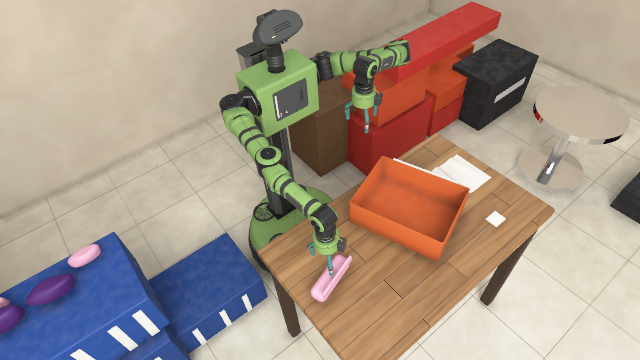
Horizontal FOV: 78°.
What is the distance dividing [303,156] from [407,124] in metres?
0.76

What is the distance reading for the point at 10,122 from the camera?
2399 mm

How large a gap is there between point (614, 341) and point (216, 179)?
2495 mm

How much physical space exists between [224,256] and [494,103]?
217.3cm

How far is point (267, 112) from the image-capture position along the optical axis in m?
1.50

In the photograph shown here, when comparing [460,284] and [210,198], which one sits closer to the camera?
[460,284]

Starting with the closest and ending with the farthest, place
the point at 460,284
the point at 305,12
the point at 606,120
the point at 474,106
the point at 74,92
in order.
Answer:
the point at 460,284 < the point at 606,120 < the point at 74,92 < the point at 474,106 < the point at 305,12

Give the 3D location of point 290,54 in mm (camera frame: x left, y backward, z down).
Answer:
(116, -1562, -493)

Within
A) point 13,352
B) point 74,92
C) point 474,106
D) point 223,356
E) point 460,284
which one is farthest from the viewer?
point 474,106

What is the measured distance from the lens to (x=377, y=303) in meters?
1.32

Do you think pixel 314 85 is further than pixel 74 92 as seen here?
No

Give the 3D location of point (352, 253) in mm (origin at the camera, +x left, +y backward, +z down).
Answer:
(-119, -1451, 268)

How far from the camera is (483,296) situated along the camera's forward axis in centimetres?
209.4

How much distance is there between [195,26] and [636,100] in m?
3.41

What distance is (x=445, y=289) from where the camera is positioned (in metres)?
1.34

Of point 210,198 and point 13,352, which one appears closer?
point 13,352

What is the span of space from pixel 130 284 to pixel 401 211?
3.734 feet

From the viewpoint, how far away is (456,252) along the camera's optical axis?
1432 mm

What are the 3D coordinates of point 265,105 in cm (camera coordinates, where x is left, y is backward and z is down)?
(20.2, -147.1, -27.6)

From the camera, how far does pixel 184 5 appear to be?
264.7cm

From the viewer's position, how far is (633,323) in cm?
202.3

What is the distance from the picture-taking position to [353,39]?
3.83 m

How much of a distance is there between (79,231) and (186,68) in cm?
133.5
